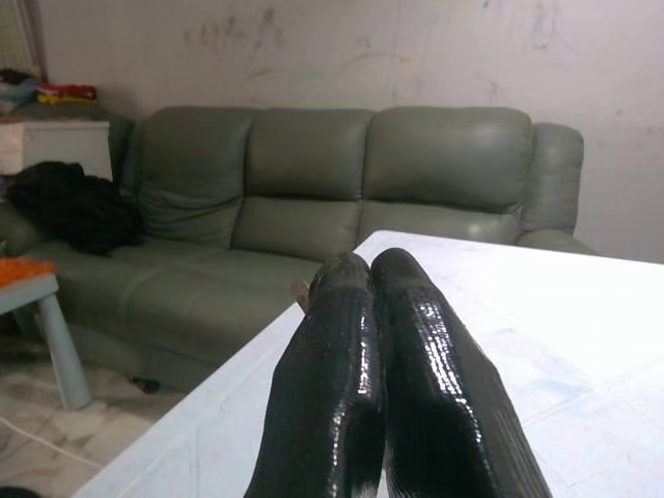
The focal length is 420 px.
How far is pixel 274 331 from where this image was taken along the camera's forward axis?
1.405ft

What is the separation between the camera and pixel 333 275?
0.08 metres

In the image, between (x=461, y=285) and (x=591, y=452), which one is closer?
(x=591, y=452)

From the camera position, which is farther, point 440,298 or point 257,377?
point 257,377

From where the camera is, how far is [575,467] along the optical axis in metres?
0.26

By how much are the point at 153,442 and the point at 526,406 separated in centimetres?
27.2

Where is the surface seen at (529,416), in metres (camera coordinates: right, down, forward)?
(0.147, 0.127, 0.310)

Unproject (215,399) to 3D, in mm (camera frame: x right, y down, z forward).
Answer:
(-89, 119, 323)

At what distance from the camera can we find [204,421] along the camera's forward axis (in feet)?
0.98

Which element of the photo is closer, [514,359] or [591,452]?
[591,452]

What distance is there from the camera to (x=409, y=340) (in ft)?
0.21

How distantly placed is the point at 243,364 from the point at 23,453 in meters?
1.19

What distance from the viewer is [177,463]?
0.26 metres

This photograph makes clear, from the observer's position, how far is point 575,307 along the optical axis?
0.49m

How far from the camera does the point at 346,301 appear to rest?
71 mm

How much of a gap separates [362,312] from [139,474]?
254mm

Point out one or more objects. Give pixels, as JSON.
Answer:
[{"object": "pale wall", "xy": [311, 53]}]

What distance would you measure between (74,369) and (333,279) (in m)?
1.48
